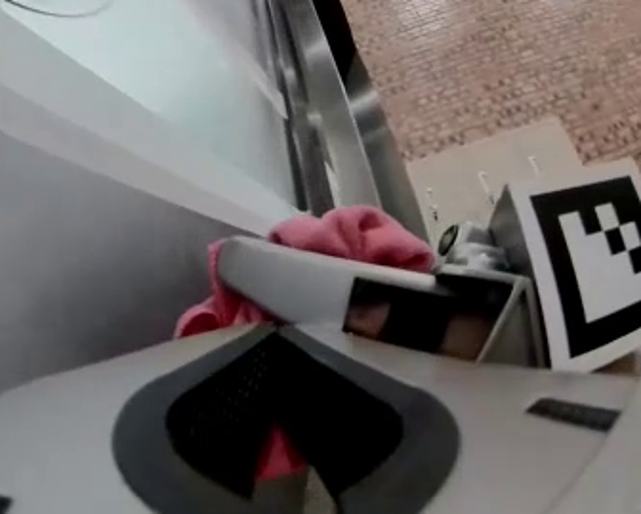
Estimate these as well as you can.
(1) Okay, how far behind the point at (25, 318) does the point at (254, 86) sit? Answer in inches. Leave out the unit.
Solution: 8.9
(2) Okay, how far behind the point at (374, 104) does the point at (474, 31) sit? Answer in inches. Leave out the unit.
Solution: 16.2
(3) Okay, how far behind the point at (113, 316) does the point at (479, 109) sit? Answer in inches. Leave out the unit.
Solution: 64.7
